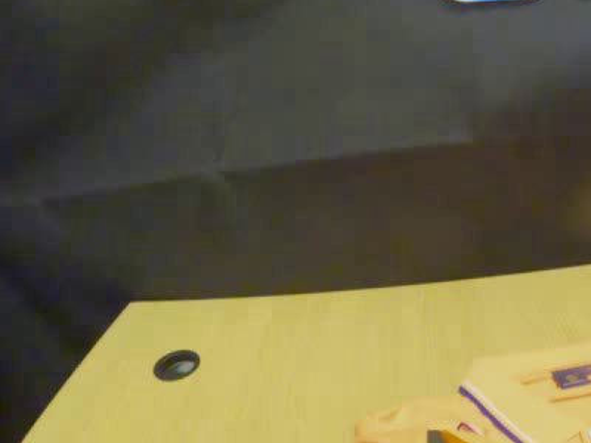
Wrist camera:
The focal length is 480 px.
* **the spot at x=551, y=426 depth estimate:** 29.3 cm
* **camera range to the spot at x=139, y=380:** 50.0 cm
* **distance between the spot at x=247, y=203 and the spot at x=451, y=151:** 26.3 cm
